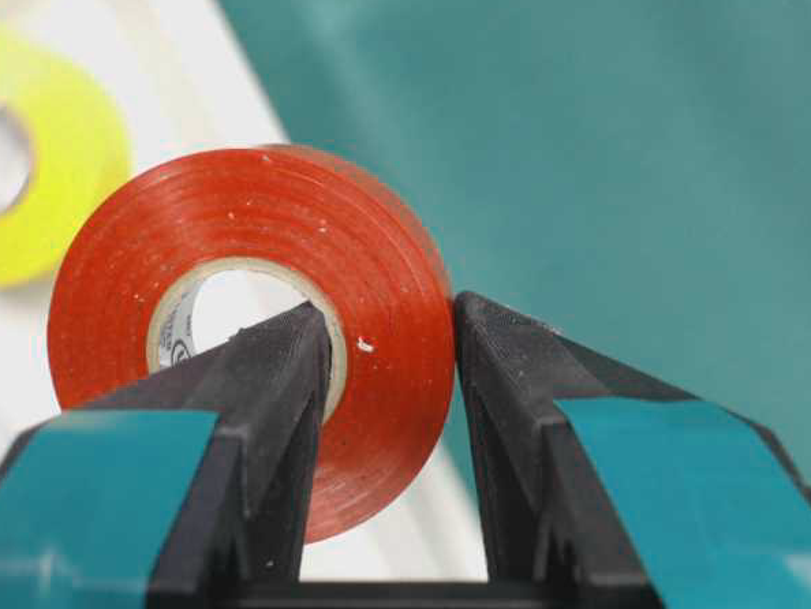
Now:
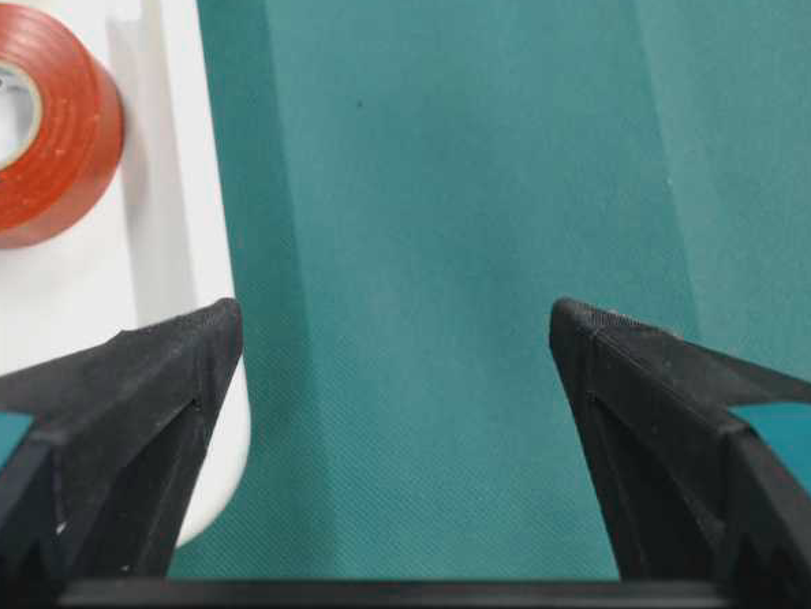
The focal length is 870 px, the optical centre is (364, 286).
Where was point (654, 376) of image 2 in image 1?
on the gripper
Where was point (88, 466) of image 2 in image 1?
on the gripper
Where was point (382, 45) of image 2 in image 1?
[553, 195]
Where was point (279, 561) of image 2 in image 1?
out of view
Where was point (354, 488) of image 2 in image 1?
out of view
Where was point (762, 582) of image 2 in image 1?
on the gripper
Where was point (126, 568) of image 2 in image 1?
on the gripper
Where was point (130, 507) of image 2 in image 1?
on the gripper
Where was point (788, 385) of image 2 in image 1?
on the gripper
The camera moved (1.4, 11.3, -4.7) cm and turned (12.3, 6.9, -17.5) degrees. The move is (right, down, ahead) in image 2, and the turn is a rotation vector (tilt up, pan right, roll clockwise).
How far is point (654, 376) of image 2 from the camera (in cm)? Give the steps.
Match in image 1: it moves with the camera, so can't triangulate
Depth by eye ≈ 11.4 cm
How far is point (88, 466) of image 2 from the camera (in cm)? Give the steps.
Match in image 1: it moves with the camera, so can't triangulate
Depth by eye ≈ 10.4 cm
